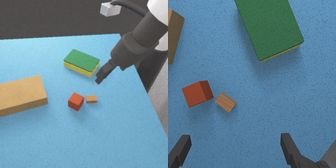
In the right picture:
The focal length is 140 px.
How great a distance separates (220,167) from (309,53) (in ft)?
0.880

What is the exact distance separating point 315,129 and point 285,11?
19.5 cm

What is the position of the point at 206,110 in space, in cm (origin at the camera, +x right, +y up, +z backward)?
(-9.0, -5.2, -26.0)

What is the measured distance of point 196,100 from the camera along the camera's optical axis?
0.223 metres

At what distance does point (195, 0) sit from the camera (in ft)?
0.809

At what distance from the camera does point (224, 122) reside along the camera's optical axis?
0.258 m

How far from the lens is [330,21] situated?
22.6cm

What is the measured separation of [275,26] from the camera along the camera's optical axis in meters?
0.206

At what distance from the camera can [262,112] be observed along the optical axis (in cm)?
24.8

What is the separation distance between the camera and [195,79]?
258 mm

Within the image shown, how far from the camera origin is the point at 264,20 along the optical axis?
207 millimetres

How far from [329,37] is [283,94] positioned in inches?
4.59

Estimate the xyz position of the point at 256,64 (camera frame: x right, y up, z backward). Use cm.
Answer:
(0.6, 3.5, -24.3)

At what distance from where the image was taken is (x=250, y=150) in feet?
0.840

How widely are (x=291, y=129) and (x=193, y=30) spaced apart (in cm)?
25.6

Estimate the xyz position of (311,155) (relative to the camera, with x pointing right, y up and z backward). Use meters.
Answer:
(0.102, -0.124, -0.245)
